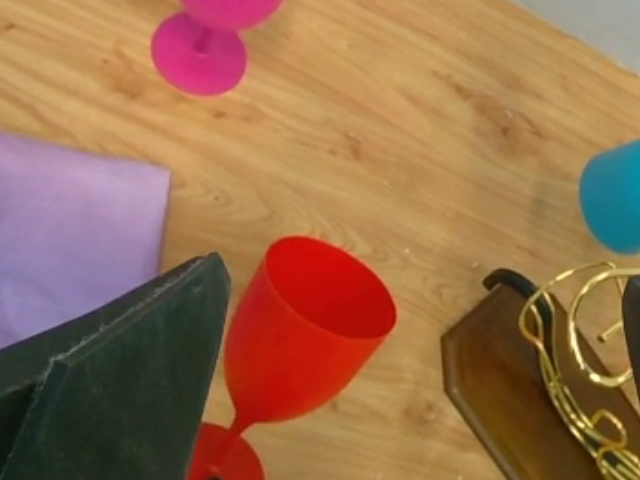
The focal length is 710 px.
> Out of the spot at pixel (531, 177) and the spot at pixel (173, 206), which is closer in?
The spot at pixel (173, 206).
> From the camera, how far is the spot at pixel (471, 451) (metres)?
0.564 meters.
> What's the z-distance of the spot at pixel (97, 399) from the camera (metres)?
0.099 meters.
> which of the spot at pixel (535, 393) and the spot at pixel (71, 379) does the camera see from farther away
The spot at pixel (535, 393).
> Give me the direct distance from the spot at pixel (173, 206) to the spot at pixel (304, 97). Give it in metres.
0.146 meters.
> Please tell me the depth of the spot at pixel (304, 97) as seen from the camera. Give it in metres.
0.604 meters.
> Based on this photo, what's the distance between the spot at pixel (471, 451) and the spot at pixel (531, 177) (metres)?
0.259 meters.
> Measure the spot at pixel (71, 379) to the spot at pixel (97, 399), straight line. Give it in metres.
0.008 meters.
